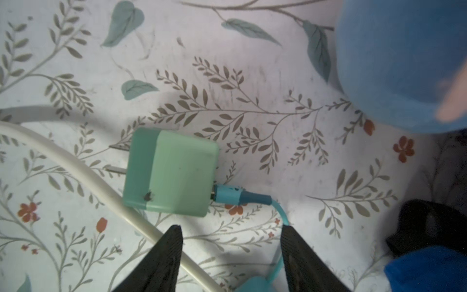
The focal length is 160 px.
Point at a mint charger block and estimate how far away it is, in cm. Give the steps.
Position in the image: (171, 171)
Endpoints: (127, 165), (213, 180)
Span in the image = √((213 - 127)² + (180 - 165)²) = 87 px
Physical span ≈ 4.6 cm
Distance = focal length × physical span / span in the image = 160 × 4.6 / 87 = 8.5 cm
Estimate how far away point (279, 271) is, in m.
0.121
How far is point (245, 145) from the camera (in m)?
0.114
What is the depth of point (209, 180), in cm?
8.9
